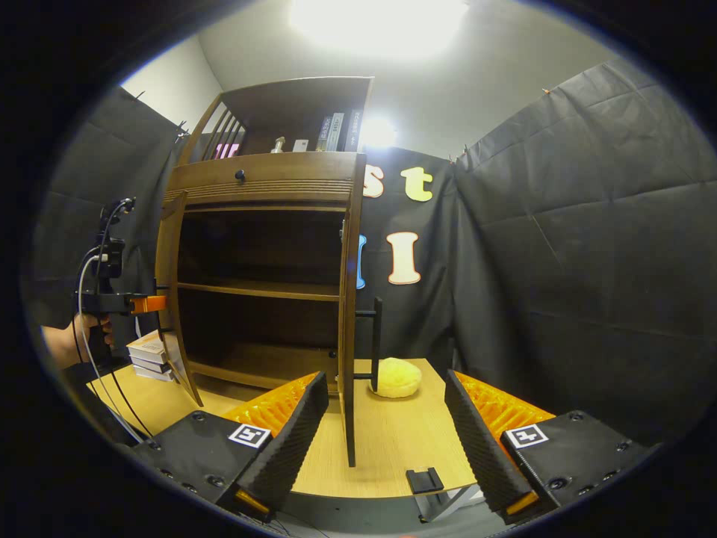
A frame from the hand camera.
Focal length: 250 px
Question: How long would a straight line from the spot at pixel (503, 287) to the spot at pixel (225, 393) be? In inches, please.
Answer: Around 43.7 in.

Question: How long would a straight line from the spot at pixel (422, 377) to the spot at pixel (408, 149) be? In inches, please.
Answer: Around 60.6 in.

Question: How long would a straight line from the spot at pixel (496, 244) to the spot at pixel (496, 187) be? In inches, please.
Answer: Around 11.7 in.

Question: From where the camera sits, does the spot at pixel (422, 377) lie nearer than the spot at pixel (568, 336)? True or false?
Answer: false

Question: How far into the scene is the spot at pixel (503, 287), counting from the camera? In inches, please.
Answer: That's 32.8 in.

